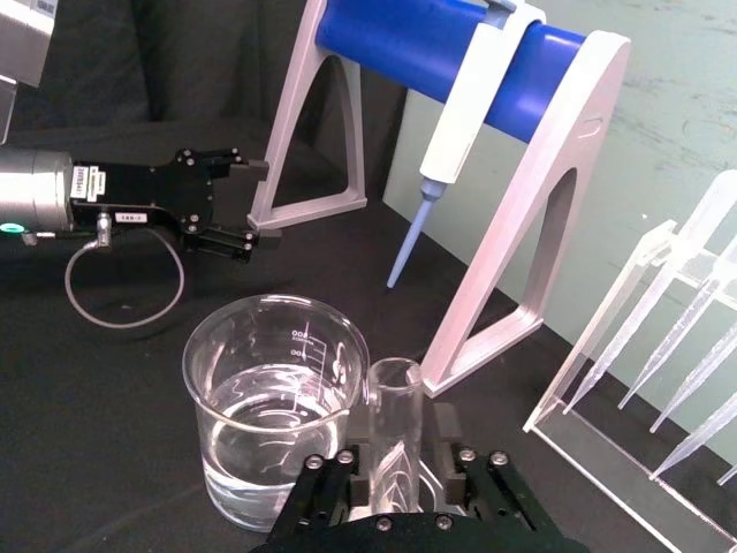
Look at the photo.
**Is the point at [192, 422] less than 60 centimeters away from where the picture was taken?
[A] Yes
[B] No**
A

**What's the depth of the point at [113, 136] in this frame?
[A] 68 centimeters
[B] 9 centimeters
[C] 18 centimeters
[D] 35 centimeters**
A

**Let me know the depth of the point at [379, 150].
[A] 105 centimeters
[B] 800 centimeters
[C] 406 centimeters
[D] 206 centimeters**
A

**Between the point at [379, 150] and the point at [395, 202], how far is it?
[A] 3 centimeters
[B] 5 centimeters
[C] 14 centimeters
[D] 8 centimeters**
C

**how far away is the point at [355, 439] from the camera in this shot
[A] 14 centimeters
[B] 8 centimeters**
A

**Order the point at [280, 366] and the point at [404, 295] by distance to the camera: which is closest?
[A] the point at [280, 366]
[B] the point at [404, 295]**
A

